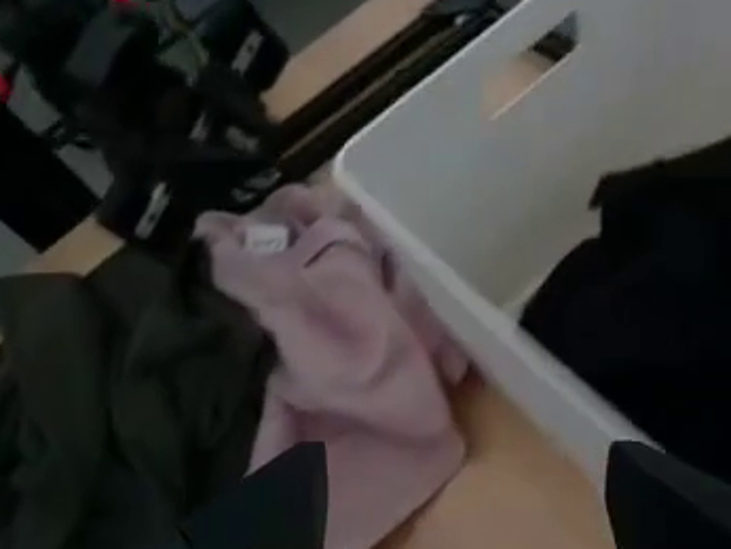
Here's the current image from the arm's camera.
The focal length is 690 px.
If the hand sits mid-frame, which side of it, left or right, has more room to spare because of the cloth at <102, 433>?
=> right
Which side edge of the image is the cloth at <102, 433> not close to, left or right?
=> right
